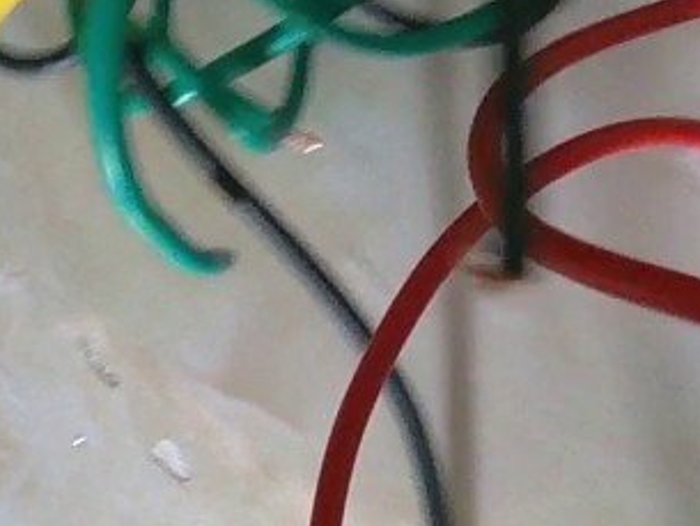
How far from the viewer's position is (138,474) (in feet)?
0.43

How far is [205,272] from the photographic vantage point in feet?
0.40

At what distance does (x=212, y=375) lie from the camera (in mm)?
127

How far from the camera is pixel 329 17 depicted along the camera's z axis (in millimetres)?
110

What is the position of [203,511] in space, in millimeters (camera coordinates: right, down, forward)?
(-21, 36, 128)

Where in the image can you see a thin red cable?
(368, 410)

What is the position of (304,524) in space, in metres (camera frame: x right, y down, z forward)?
(-0.006, 0.036, 0.125)

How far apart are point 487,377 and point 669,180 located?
0.03m

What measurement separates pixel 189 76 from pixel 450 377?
0.05 meters

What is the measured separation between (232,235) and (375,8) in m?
0.04

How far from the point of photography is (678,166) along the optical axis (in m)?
0.11

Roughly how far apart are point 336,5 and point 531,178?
3.1 centimetres

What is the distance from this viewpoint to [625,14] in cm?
10.9

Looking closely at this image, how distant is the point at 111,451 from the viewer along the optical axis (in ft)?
0.43

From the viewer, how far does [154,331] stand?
0.13 metres
